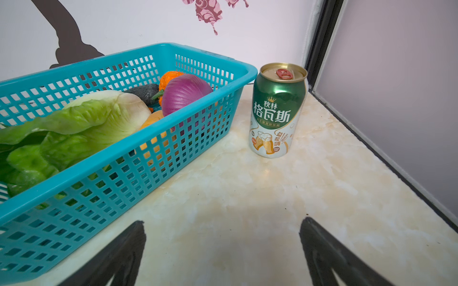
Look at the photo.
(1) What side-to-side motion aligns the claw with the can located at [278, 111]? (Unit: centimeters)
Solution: Right by 6.8 cm
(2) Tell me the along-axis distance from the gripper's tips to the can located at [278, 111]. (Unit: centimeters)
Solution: 11.6 cm
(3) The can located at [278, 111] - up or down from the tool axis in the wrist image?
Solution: Up
